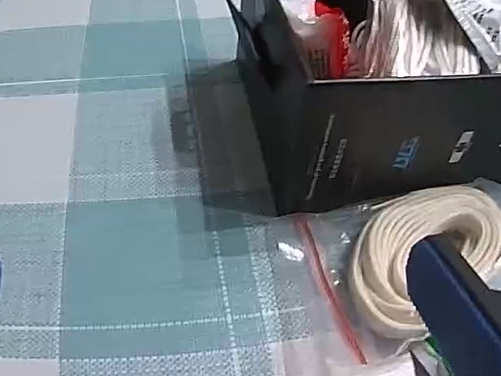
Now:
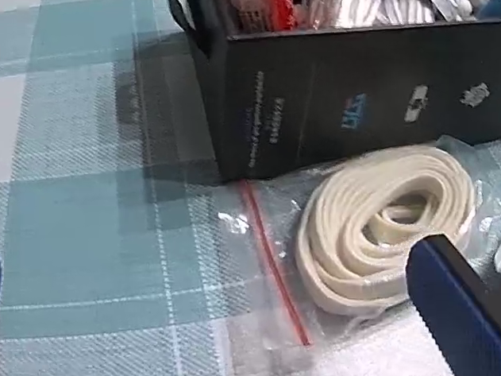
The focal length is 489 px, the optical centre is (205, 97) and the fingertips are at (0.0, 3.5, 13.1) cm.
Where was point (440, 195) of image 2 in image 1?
[479, 231]
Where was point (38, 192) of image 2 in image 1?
[96, 214]
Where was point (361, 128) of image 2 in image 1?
[411, 168]
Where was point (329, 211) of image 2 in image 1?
[380, 243]
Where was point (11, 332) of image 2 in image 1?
[73, 352]
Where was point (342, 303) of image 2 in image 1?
[395, 327]
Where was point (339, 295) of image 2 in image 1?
[392, 319]
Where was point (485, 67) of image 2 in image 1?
out of view
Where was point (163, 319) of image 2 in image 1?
[225, 342]
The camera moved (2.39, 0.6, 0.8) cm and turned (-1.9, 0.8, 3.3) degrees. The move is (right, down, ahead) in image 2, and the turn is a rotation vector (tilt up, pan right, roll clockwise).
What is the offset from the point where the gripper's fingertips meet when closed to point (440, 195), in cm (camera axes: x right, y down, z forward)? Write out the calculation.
Match in image 1: (479, 231)
Lens distortion: too large to triangulate
Depth by eye ≈ 16.5 cm
Right of the camera ≈ 8.8 cm
Down from the camera ≈ 3.7 cm
Offset = (right, down, depth) − fingertips = (8.8, 3.7, 16.5) − (0.0, 3.5, 13.1) = (8.8, 0.2, 3.4) cm
Between the fingers? no
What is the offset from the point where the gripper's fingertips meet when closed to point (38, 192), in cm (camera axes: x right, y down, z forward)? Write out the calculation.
Match in image 1: (96, 214)
Lens distortion: too large to triangulate
Depth by eye ≈ 19.6 cm
Right of the camera ≈ -7.1 cm
Down from the camera ≈ 4.0 cm
Offset = (right, down, depth) − fingertips = (-7.1, 4.0, 19.6) − (0.0, 3.5, 13.1) = (-7.1, 0.5, 6.5) cm
Between the fingers? no
